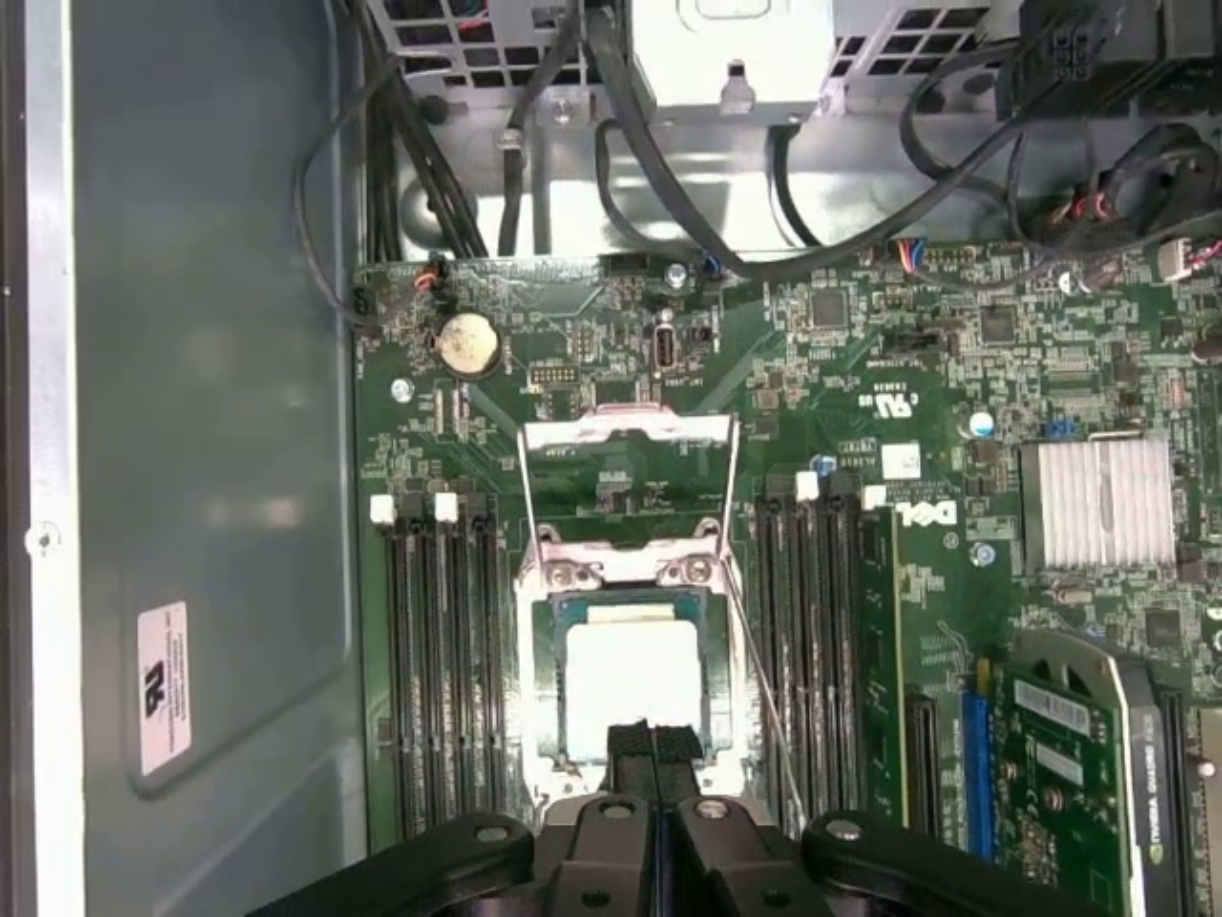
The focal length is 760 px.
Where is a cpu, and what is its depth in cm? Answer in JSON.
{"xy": [631, 694], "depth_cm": 24.9}
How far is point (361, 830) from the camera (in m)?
0.256
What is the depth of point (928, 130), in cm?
27.8
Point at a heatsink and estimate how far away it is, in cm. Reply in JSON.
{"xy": [1093, 501], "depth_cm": 25.1}
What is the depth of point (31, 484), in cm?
11.2
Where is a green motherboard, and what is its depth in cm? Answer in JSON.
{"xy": [917, 344], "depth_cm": 25.7}
